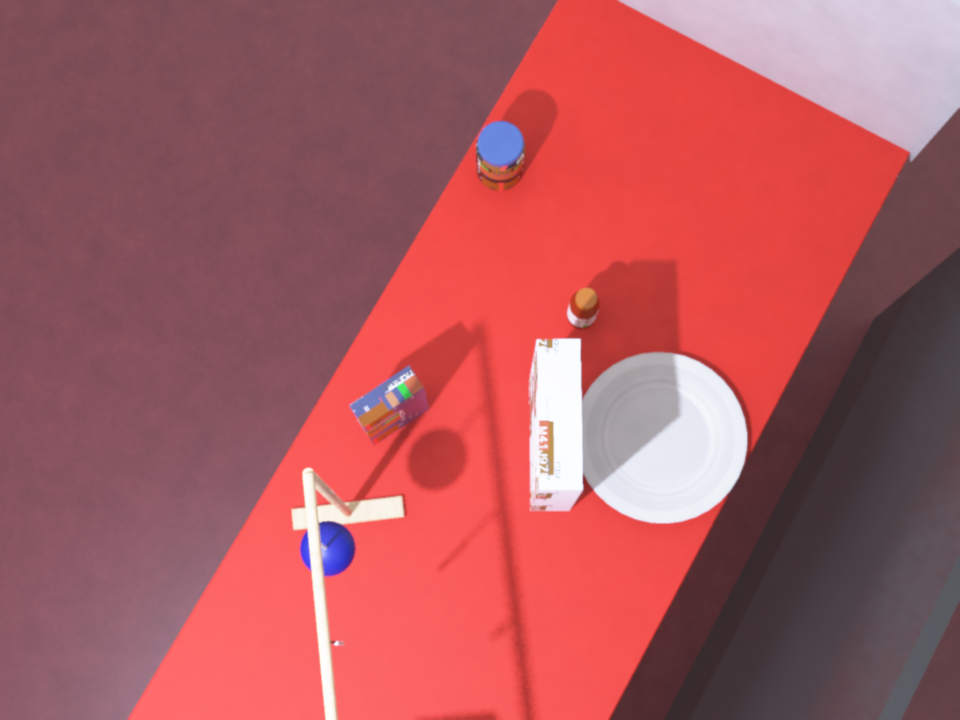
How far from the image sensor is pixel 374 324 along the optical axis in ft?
6.78

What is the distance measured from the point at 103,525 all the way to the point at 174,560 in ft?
0.53

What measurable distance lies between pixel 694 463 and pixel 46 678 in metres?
1.46

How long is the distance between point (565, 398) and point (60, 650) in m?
1.47

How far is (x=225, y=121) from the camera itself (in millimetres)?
2978

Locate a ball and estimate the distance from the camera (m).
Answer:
[335,548], 1.641 m

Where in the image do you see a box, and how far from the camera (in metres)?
(555, 425), 1.752 metres

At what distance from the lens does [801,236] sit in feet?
6.87

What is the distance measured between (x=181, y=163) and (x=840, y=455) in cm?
149.6

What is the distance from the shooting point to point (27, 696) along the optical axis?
8.983 ft

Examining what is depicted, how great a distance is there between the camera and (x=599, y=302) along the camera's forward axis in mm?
1997

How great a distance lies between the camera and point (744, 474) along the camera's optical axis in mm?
2824

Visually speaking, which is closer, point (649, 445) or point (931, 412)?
point (931, 412)

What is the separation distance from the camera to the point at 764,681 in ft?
6.60

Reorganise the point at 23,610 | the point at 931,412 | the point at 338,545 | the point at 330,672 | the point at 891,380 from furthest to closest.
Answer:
the point at 23,610, the point at 891,380, the point at 931,412, the point at 338,545, the point at 330,672

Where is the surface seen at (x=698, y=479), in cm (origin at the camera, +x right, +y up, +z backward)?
(31.7, -17.3, -201.3)

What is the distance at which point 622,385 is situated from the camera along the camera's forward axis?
203.7 centimetres

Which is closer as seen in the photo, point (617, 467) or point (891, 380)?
point (617, 467)

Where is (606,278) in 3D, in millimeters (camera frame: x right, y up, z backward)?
(190, 122, -2081)
